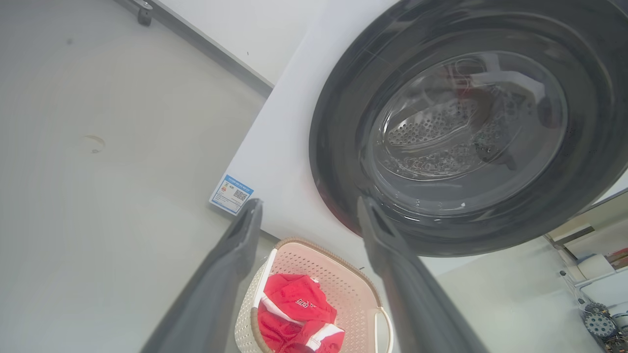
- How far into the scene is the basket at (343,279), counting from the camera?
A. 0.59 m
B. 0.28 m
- A. 0.59 m
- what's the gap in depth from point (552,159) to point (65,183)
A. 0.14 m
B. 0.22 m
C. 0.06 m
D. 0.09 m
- D. 0.09 m
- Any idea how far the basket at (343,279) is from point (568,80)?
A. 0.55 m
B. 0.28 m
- A. 0.55 m
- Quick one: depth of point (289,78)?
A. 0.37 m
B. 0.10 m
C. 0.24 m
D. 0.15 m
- A. 0.37 m
